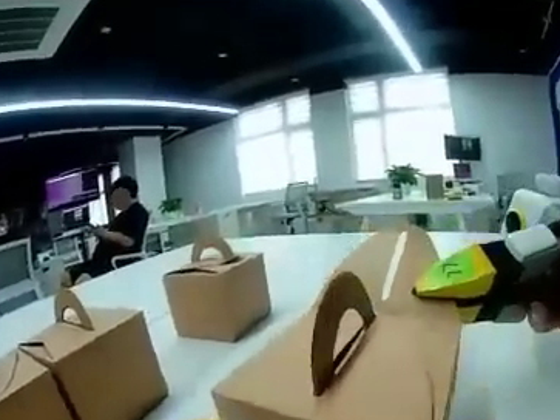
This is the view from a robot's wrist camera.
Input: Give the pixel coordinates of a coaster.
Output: The camera can't see the coaster from here.
